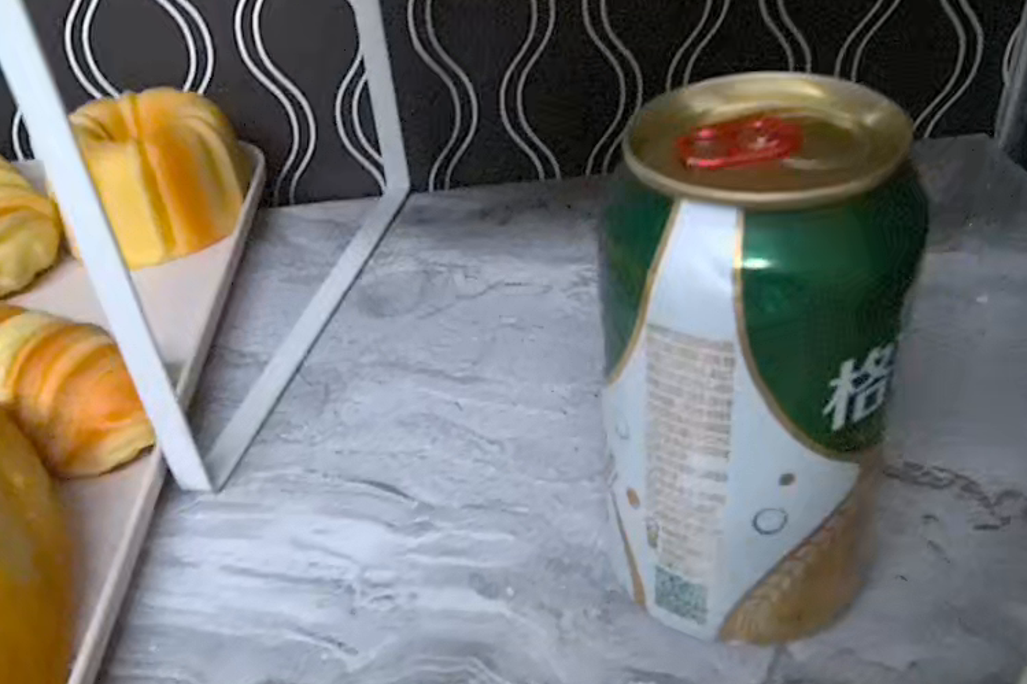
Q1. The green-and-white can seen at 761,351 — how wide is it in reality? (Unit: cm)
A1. 5.9 cm.

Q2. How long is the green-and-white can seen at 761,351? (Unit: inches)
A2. 4.7 in.

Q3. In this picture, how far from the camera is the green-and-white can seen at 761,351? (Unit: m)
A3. 0.173 m.

